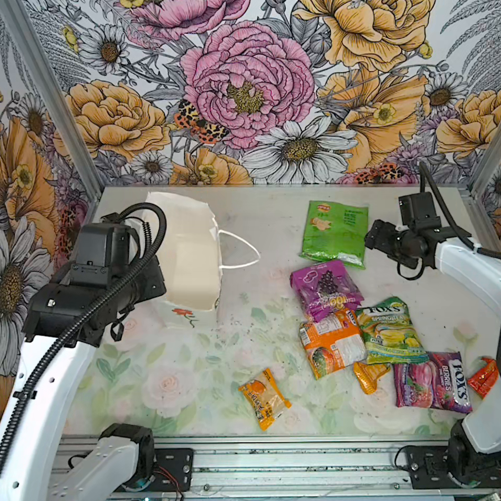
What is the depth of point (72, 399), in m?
0.440
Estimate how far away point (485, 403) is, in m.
0.614
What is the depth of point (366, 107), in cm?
106.3
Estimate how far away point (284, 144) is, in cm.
114.6
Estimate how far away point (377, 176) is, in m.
1.258
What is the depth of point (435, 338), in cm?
92.7
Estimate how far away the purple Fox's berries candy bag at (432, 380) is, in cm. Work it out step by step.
Endpoints: (432, 354), (432, 407)
Real size ≈ 10.8 cm
Size in pixels = 407 − 354 = 53 px
Focal length ≈ 400 px
Depth = focal length × real size ÷ size in pixels = 400 × 10.8 ÷ 53 = 81.5 cm
